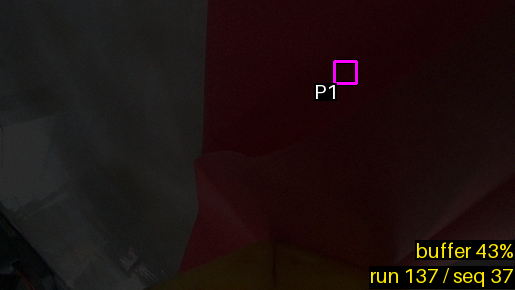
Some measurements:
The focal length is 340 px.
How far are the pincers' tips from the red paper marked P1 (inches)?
2 inches
